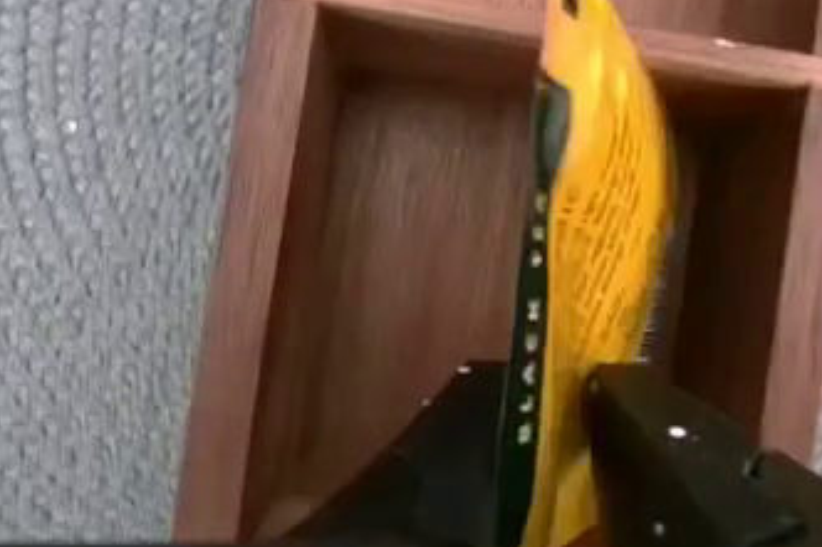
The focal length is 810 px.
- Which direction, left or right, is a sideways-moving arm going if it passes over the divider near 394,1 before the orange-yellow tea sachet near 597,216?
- right
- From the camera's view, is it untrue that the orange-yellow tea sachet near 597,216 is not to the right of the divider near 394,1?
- yes
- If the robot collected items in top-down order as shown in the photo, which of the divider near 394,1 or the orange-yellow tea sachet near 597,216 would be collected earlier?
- the divider
